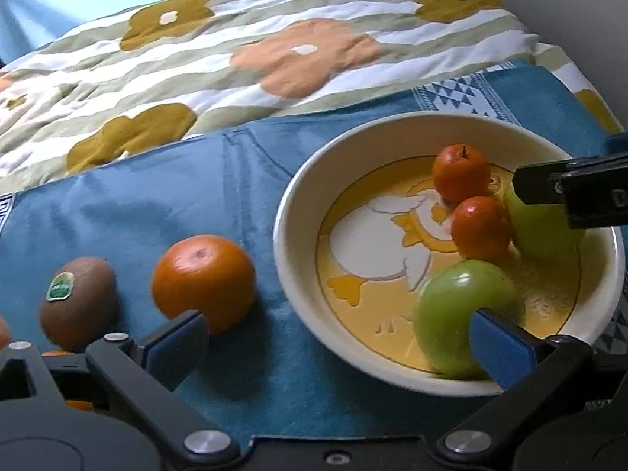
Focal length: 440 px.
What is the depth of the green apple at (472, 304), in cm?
20.5
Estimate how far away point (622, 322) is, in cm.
22.3
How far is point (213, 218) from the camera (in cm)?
31.0
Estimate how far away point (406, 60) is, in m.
0.80
